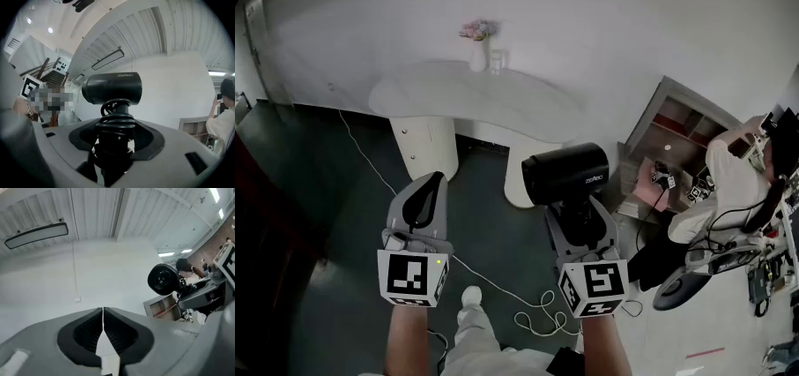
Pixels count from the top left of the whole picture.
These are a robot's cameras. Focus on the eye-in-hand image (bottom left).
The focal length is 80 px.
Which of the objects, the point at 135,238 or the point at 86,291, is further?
the point at 135,238

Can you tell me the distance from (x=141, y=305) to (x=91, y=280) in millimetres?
925

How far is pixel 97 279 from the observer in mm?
1272

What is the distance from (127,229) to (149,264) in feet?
3.149

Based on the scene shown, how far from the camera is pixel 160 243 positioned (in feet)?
8.559

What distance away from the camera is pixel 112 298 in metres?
1.232

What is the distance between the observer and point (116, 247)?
1.596 metres

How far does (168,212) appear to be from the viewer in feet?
4.596

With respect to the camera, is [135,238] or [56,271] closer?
[56,271]

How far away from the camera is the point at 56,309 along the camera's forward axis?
95.7 centimetres

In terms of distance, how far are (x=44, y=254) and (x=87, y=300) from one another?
4.436ft

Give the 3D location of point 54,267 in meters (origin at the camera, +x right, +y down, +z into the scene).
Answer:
(-1.123, -0.217, 1.129)

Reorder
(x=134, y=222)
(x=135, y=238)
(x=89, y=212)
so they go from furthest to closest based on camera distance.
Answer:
(x=135, y=238)
(x=134, y=222)
(x=89, y=212)

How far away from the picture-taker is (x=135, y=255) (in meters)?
1.644

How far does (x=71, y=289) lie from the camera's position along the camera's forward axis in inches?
43.63

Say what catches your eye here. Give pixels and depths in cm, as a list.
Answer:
- white wall [43,282]: 99.8 cm

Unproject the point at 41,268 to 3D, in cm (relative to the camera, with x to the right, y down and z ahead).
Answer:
(-141.2, -19.8, 104.6)

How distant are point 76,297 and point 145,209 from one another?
84.15 inches
